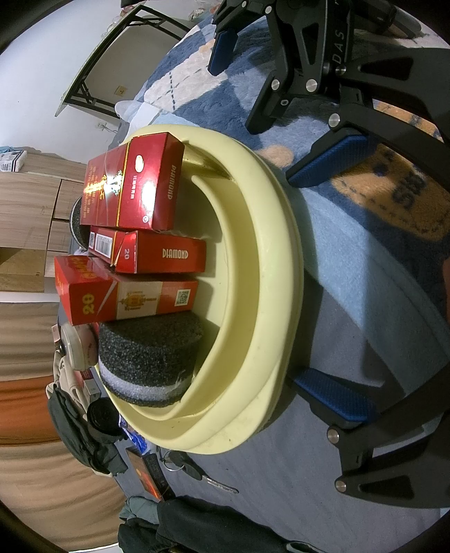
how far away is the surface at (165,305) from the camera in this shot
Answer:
Roughly 5.0 inches from the viewpoint.
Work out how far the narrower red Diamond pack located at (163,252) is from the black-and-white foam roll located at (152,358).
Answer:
approx 2.2 inches
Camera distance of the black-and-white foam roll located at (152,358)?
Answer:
Close to 3.8 inches.
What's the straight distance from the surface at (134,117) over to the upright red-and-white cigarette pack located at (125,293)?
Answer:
Straight line: 10.2 inches.
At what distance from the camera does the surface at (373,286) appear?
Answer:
It's 3.1 inches away.
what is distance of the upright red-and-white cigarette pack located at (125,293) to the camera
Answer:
4.1 inches from the camera.
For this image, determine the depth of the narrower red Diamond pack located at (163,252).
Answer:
The depth is 4.4 inches.
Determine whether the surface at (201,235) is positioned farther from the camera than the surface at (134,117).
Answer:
No.
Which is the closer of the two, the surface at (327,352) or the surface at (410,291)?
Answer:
The surface at (410,291), it seems.
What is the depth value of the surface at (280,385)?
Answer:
The surface at (280,385) sits about 3.5 inches away.
